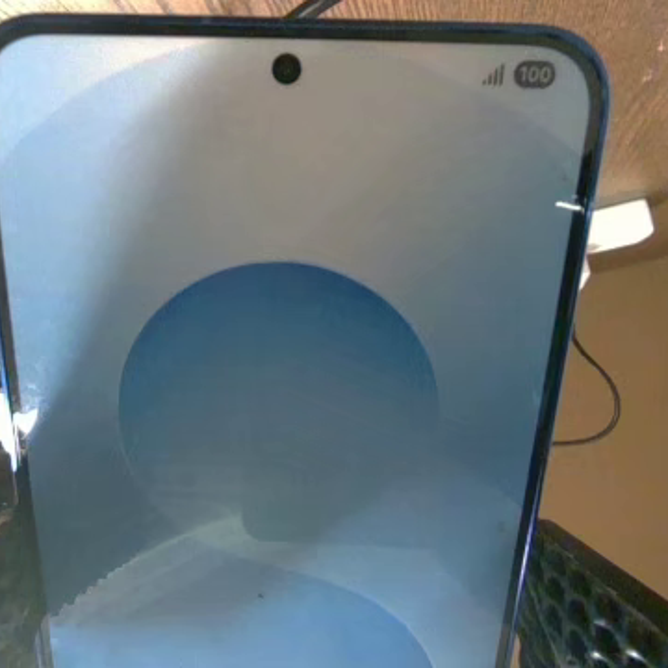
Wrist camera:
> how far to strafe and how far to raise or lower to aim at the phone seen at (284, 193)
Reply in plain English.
Adjust 0.0 in right and 2.2 in up.
